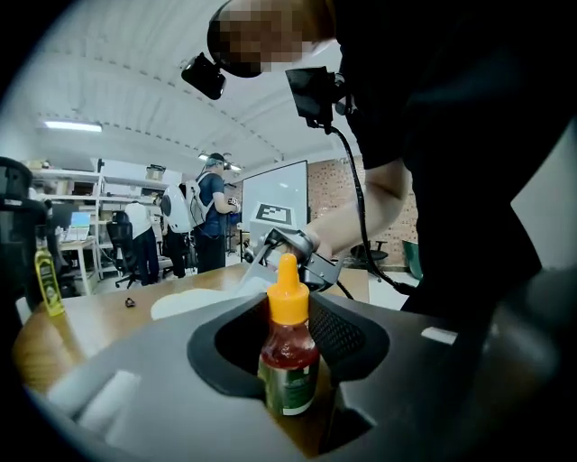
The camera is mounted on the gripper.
What's the camera depth reading for the spot at (304, 192)?
Options: 3.5 feet | 5.2 feet | 1.6 feet | 2.4 feet
5.2 feet
what depth is the spot at (193, 161) at
Options: 10.6 feet | 44.1 feet | 27.4 feet | 17.0 feet
10.6 feet
What's the range from the camera to the spot at (310, 148)?
Options: 16.6 feet | 25.4 feet | 10.9 feet
10.9 feet
please estimate depth for the spot at (294, 205)
Options: 7.7 feet | 5.4 feet
5.4 feet
Identify the one closer to the camera: the spot at (196, 184) or the spot at (288, 341).
Options: the spot at (196, 184) | the spot at (288, 341)
the spot at (288, 341)
Find the depth of the spot at (257, 158).
Options: 5.9 feet | 12.6 feet | 2.7 feet | 27.2 feet
12.6 feet
